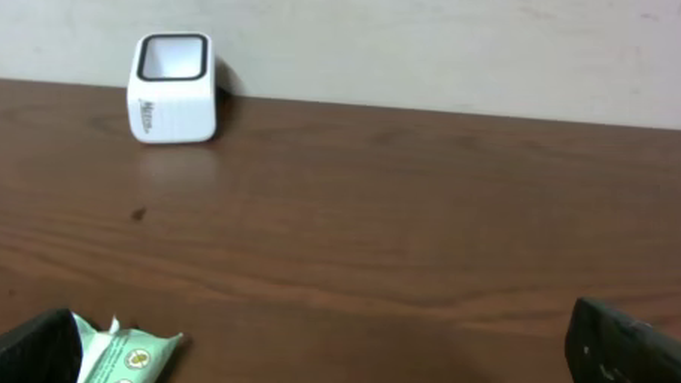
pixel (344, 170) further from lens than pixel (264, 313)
yes

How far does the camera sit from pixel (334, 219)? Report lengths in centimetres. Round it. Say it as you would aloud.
forty centimetres

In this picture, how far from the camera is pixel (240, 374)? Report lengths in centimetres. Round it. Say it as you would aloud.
twenty-eight centimetres

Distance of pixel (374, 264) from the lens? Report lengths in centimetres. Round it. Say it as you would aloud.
thirty-six centimetres

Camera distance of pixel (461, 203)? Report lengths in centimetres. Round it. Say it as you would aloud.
forty-three centimetres

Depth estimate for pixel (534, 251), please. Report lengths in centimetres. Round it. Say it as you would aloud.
thirty-eight centimetres

